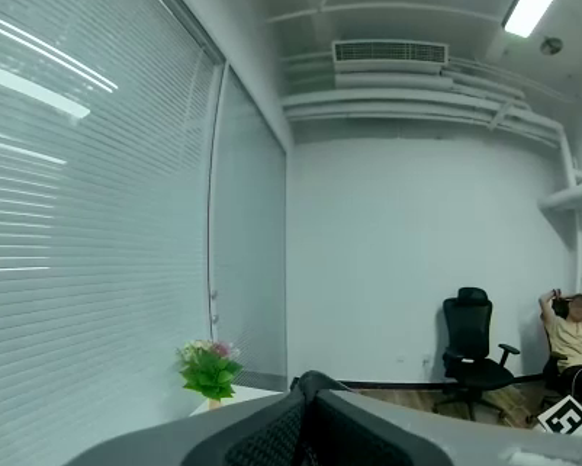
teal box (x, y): Teal box not found
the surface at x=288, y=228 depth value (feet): 7.4
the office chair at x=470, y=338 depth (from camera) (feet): 5.0
